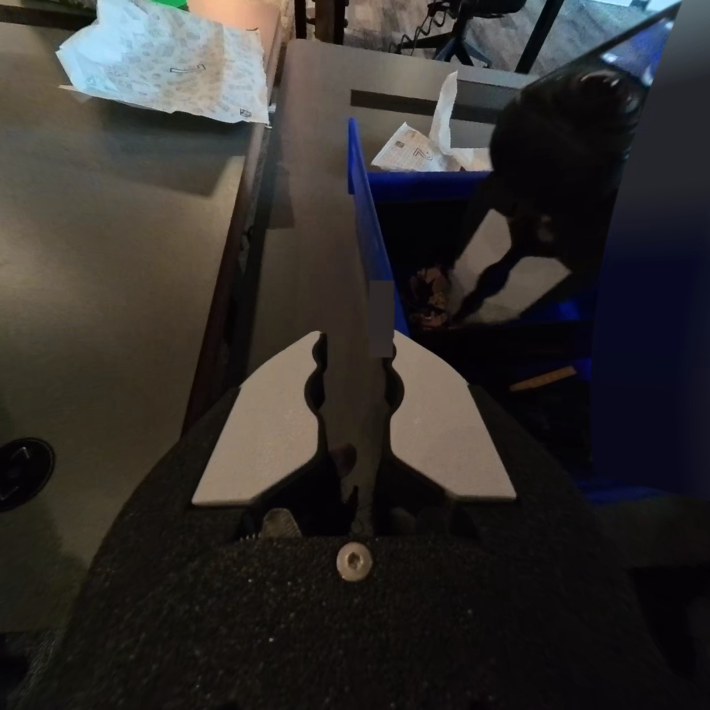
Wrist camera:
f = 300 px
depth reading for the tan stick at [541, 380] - 9.5 inches.
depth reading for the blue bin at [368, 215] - 7.7 inches.
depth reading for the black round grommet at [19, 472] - 6.0 inches.
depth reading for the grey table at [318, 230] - 12.3 inches.
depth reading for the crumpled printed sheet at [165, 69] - 13.1 inches.
